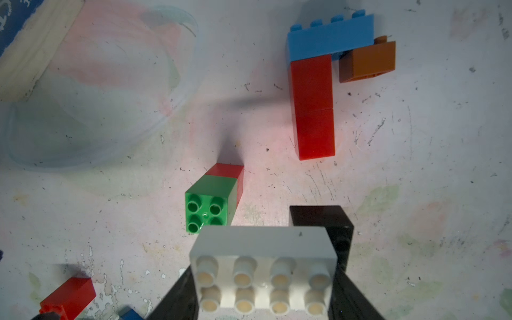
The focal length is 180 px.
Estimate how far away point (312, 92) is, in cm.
15.2
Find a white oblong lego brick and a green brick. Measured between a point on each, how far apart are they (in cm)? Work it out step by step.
White oblong lego brick: pixel (319, 281), depth ~ 7.3 cm
Green brick: pixel (210, 197), depth ~ 12.9 cm
Gap in the image plane ~ 6.3 cm
Depth gap = 12.9 - 7.3 = 5.6 cm
Distance = sqrt(gap in the image plane**2 + depth gap**2) = sqrt(6.3**2 + 5.6**2) = 8.4 cm
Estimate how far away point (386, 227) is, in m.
0.212
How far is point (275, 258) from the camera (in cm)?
7.0
